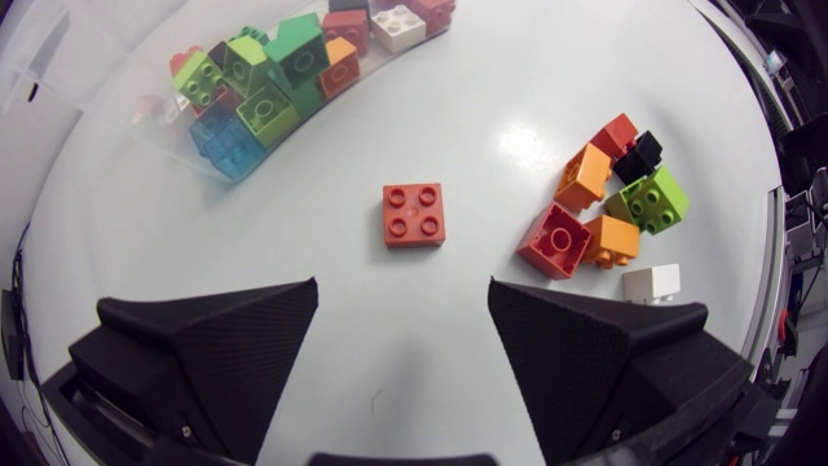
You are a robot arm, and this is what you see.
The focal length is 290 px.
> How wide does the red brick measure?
~3.2cm.
